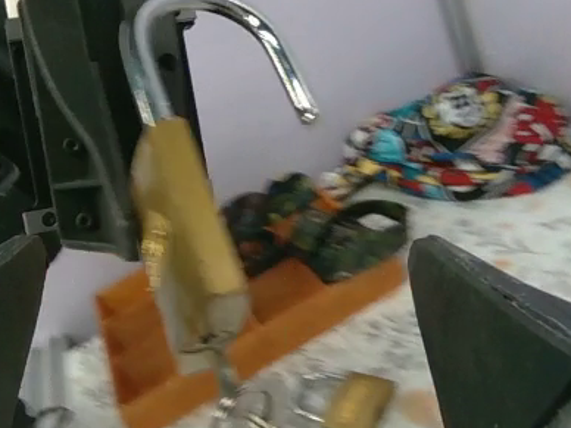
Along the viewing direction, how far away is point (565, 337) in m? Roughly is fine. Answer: 0.09
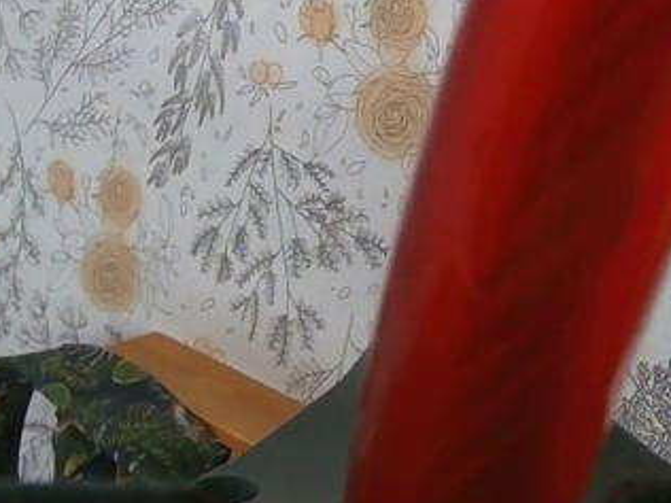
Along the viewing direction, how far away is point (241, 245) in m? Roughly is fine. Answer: 0.44
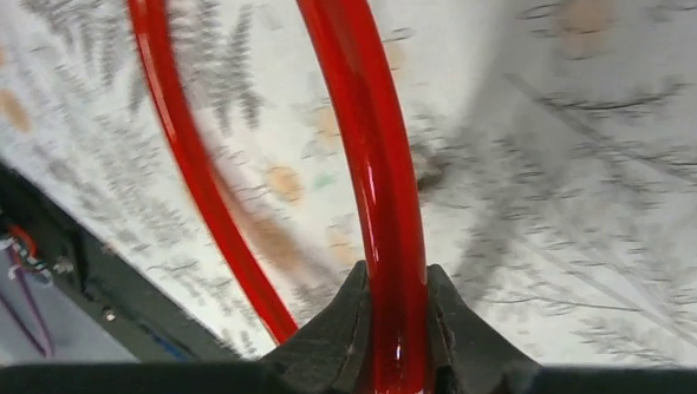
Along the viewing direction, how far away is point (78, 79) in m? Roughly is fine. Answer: 0.28
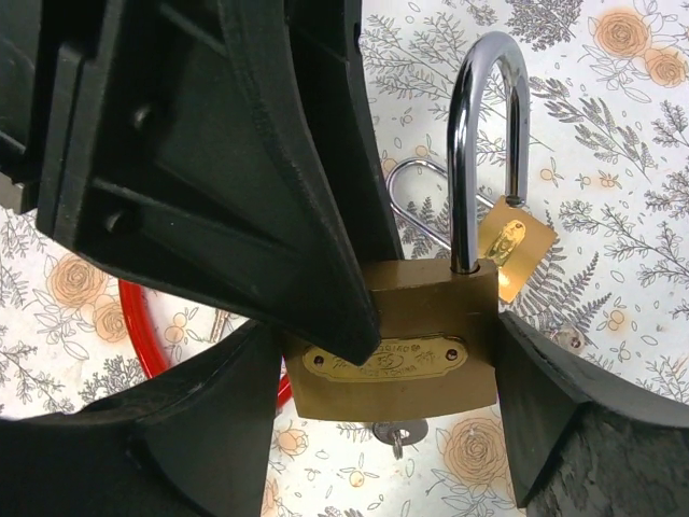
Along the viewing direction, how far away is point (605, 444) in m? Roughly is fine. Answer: 0.06
